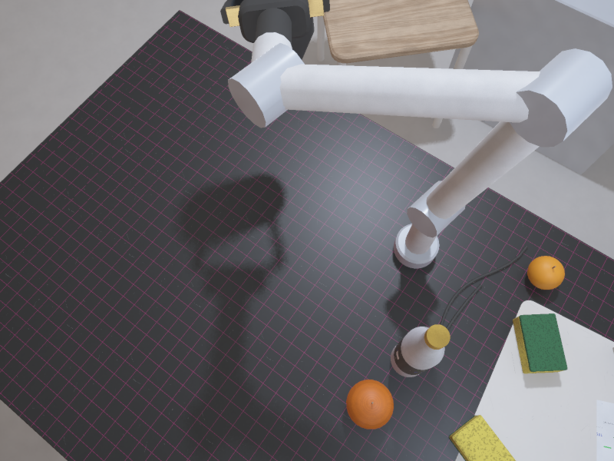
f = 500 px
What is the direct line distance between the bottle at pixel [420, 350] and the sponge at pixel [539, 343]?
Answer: Approximately 26.6 centimetres
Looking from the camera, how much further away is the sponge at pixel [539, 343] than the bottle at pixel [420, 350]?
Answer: Approximately 13.3 centimetres
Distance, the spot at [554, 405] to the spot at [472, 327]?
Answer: Approximately 17.6 centimetres
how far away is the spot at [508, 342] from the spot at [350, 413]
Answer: Approximately 30.8 centimetres
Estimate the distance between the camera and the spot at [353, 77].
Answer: Approximately 47.5 centimetres
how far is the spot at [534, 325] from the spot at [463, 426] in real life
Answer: Approximately 20.6 centimetres
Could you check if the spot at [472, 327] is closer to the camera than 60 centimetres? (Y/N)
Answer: N
